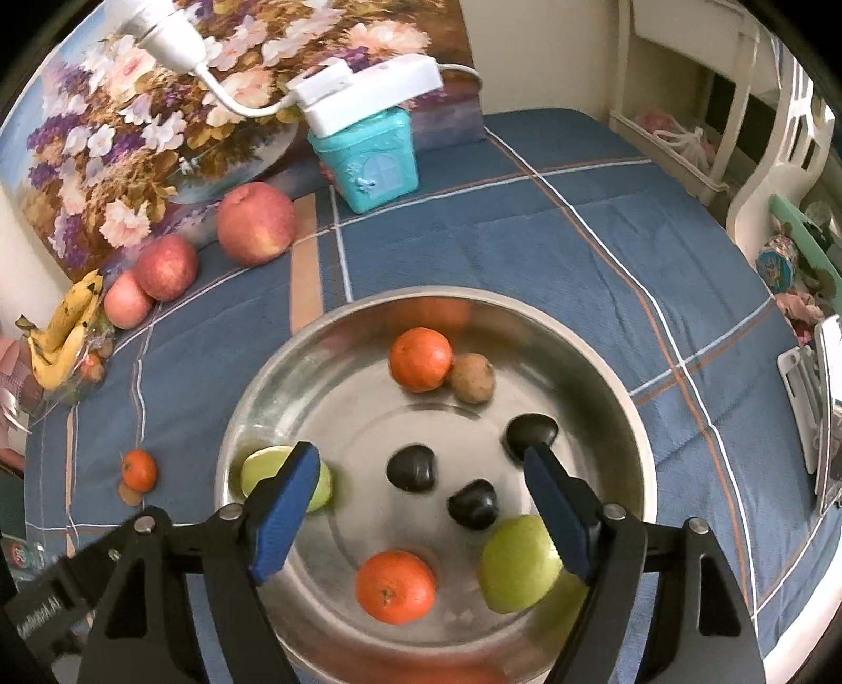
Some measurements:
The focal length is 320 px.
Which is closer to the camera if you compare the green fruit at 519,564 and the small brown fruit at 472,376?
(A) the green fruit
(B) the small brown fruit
(A)
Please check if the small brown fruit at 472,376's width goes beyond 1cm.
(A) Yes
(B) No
(A)
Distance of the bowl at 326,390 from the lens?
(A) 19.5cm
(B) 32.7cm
(A)
